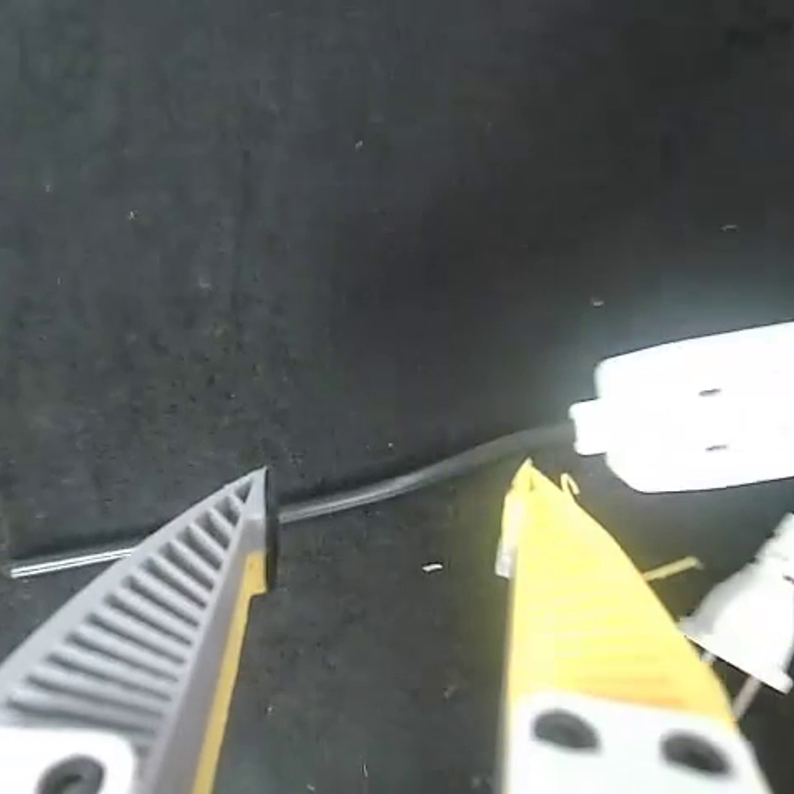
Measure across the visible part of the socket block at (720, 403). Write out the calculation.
Real size ≈ 2.9 cm
Edge pixels: (709, 337), (734, 485)
Size in pixels = √((734 - 709)² + (485 - 337)²) = 150 px
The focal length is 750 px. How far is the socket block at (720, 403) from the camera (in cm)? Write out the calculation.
Depth = focal length · real size / size in pixels = 750 · 2.9 / 150 = 14.5 cm
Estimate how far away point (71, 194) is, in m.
0.164
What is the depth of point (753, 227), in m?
0.167
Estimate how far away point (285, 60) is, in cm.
16.2
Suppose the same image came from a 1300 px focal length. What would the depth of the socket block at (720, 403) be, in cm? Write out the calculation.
Depth = focal length · real size / size in pixels = 1300 · 2.9 / 150 = 25.1 cm
